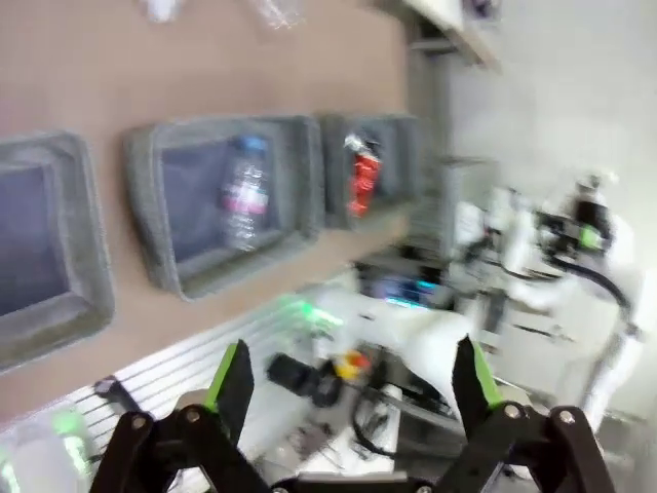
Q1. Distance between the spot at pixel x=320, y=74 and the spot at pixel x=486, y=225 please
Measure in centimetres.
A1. ~140.5 cm

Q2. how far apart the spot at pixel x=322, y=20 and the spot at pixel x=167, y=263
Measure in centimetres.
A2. I'd say 55.4 cm.

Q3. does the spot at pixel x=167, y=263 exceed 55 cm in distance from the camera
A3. Nope.

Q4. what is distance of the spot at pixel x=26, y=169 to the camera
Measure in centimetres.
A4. Maybe 30.6 cm.

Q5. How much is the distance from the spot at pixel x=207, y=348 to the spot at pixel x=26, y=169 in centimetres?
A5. I get 52.5 cm.

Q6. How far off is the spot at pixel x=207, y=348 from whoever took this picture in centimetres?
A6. It's roughly 73.5 cm from the lens.

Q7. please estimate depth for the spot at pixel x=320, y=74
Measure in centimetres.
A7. 66.6 cm, roughly.

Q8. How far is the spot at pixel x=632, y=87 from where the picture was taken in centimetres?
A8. The spot at pixel x=632, y=87 sits about 203.4 cm away.

